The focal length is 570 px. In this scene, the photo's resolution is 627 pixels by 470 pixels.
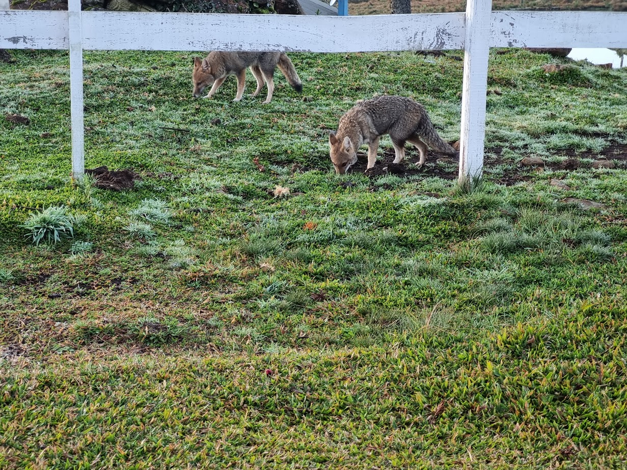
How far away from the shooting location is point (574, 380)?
3.05 meters

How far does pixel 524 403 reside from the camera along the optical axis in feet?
9.71

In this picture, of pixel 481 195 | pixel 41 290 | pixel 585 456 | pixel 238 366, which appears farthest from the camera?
pixel 481 195

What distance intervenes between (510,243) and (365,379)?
2.40 meters

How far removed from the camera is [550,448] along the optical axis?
8.93 ft

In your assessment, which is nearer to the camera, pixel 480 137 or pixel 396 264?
pixel 396 264

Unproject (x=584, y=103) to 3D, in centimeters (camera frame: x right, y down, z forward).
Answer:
(575, -278, 1216)

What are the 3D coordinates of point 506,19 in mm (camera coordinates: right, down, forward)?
(1935, -2171, 5766)

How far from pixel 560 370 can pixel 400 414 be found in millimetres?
921

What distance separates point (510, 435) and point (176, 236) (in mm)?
3704

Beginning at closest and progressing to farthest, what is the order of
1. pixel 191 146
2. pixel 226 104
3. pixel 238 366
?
pixel 238 366, pixel 191 146, pixel 226 104

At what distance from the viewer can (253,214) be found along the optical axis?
6.10 metres

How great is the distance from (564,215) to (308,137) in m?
4.63

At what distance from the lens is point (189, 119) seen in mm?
9641

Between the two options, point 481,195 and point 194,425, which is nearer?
point 194,425

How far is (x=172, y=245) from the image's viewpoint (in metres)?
5.30

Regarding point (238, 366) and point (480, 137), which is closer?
point (238, 366)

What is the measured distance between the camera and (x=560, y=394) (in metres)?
3.01

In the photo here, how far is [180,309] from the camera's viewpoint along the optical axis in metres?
4.21

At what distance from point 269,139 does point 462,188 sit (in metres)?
3.70

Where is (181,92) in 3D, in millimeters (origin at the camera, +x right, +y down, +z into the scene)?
(-2555, -2752, 11109)

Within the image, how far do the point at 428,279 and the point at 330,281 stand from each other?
792mm

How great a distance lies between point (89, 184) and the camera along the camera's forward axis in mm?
6215
